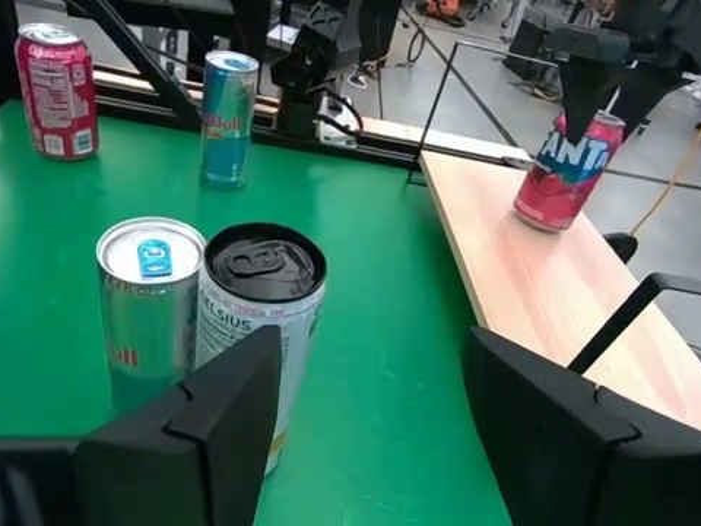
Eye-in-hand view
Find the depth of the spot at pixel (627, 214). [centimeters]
286.8 centimeters.

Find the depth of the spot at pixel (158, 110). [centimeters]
60.1 centimeters.

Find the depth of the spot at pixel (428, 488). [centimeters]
31.6 centimeters.

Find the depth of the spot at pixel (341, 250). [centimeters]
49.3 centimeters.

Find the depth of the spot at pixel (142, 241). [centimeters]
23.1 centimeters.

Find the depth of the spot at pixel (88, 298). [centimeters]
36.3 centimeters.

